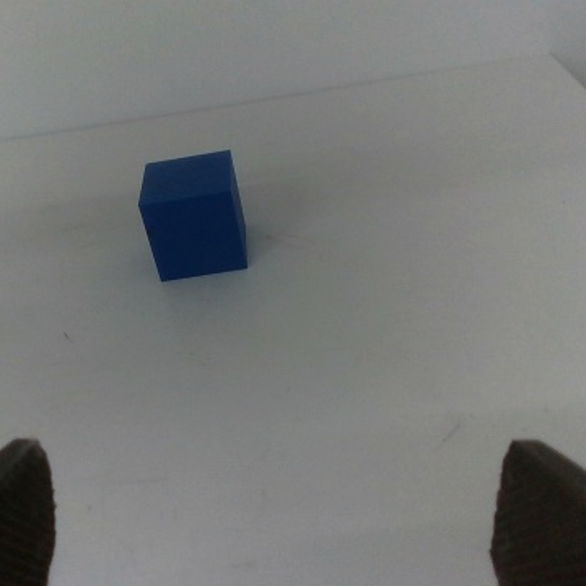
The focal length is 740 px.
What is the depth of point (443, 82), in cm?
59.4
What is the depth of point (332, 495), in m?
0.28
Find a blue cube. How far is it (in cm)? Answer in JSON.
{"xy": [189, 192], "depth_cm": 39.6}
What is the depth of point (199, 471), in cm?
30.3
